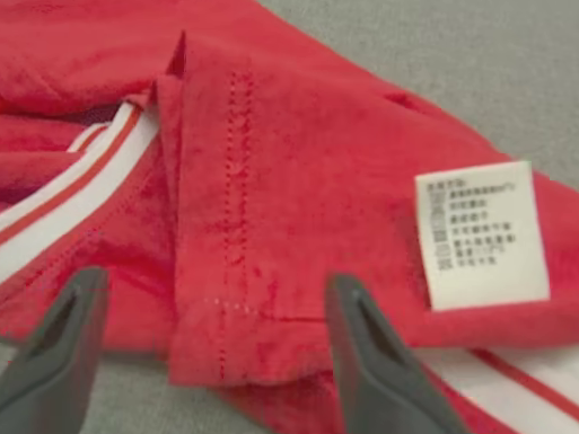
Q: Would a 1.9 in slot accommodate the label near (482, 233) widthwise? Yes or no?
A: yes
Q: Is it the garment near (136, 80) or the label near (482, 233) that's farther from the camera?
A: the garment
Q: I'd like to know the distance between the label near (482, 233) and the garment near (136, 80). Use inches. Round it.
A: ~5 in
